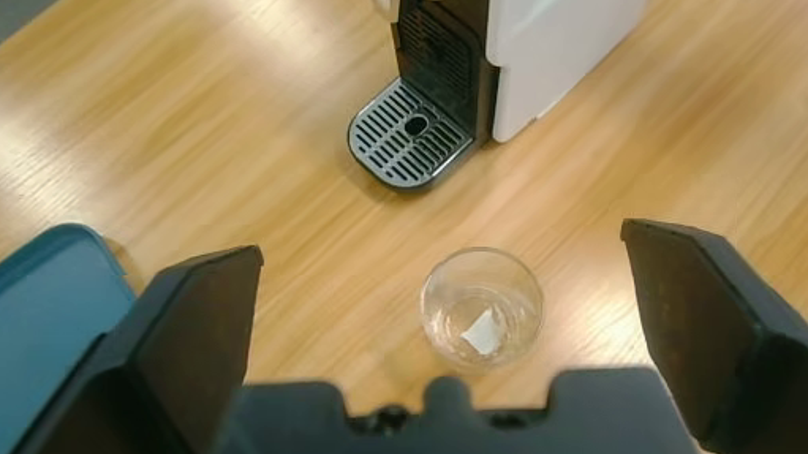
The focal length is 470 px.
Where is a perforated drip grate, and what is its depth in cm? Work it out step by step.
Location: (402, 138)
Edge pixels: (366, 104), (443, 173)
Size in pixels = √((443 − 366)² + (173 − 104)²) = 103 px
True size ≈ 8.4 cm
Distance from the camera = focal length × true size ÷ size in pixels = 470 × 8.4 ÷ 103 = 38.3 cm
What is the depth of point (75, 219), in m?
0.381
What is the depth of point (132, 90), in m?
0.414
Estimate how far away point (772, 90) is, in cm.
39.7
